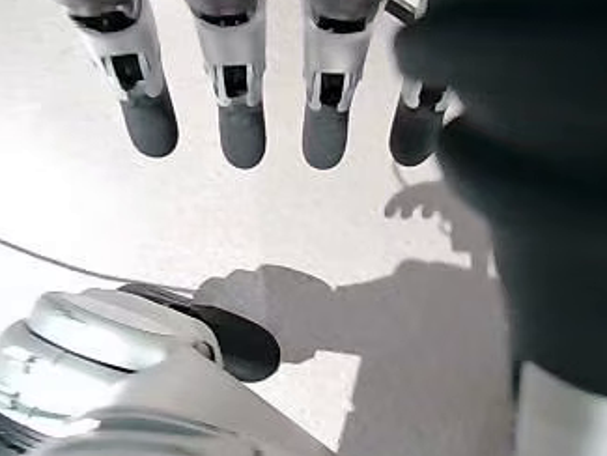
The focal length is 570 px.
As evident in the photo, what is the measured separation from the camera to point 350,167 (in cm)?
70.7

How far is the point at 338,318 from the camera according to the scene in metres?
0.686

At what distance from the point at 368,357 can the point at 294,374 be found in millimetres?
96

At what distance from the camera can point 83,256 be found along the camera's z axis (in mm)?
592

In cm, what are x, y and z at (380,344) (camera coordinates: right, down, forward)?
(9.3, 14.4, 68.9)

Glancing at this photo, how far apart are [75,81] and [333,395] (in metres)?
0.452

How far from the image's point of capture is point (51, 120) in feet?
1.984

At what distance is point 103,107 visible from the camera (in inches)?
24.28

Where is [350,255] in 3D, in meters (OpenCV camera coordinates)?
(0.055, 0.035, 0.695)

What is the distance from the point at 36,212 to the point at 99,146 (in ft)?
0.315

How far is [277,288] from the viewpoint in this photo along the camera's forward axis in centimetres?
67.7

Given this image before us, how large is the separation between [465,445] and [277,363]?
0.265 metres

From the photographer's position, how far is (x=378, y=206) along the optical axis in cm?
70.6

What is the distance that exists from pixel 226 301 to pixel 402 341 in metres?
0.222

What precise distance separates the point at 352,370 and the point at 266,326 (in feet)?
0.394

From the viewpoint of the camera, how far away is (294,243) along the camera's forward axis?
685 millimetres

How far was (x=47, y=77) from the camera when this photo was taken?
60.9 cm

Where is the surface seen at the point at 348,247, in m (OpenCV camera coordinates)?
(0.053, 0.026, 0.695)
